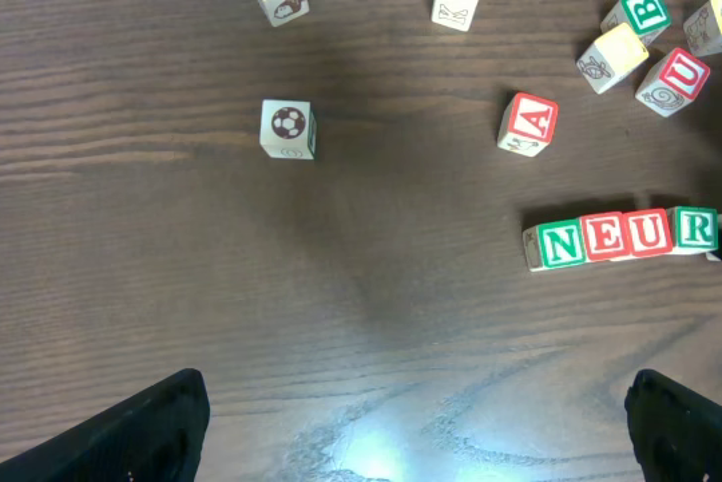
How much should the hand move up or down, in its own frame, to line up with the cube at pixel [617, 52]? up 58 millimeters
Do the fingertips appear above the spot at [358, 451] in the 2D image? yes
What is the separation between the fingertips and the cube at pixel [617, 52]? 297 millimeters
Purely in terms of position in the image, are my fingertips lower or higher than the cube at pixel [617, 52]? lower
